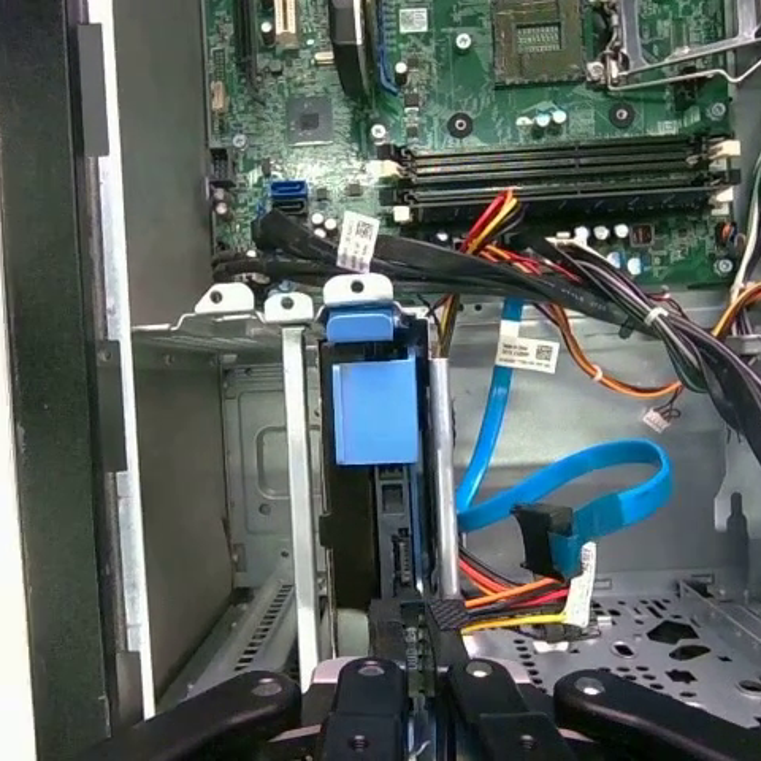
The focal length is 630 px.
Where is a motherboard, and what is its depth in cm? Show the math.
Pixel: (397, 111)
Edge pixels: (210, 143), (733, 143)
Size in the image = 733 - 210 = 523 px
True size ~ 23.7 cm
Distance from the camera = focal length * true size / size in the image = 630 * 23.7 / 523 = 28.5 cm
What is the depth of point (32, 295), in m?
0.145
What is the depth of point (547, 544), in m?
0.185
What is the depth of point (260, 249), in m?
0.279
